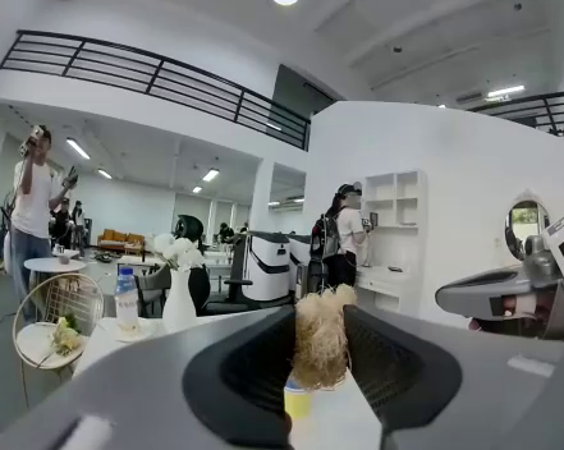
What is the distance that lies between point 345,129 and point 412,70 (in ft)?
13.012

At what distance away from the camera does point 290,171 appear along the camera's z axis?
12.583ft

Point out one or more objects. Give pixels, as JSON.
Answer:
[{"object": "yellowish cup", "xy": [299, 402]}, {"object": "scrubber", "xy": [321, 340]}]

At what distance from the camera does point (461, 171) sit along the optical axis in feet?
4.852

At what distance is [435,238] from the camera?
1.677 meters

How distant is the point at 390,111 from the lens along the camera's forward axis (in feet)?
7.400

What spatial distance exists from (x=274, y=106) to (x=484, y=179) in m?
3.813

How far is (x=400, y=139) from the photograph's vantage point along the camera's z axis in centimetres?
210.5

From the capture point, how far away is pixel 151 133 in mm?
2915

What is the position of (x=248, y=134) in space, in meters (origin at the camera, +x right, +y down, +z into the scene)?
(-0.597, -1.520, 3.106)

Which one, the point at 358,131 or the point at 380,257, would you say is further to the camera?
the point at 358,131

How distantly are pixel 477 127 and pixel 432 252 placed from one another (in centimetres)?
153.1

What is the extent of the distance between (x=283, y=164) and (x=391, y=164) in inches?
75.98

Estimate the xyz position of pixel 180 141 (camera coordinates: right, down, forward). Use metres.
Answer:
(-1.813, -1.434, 3.113)

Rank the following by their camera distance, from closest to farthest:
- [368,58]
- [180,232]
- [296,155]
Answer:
[180,232], [296,155], [368,58]

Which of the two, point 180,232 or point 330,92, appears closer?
point 180,232

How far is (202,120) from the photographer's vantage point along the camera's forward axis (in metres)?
2.698

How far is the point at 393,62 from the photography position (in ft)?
12.673
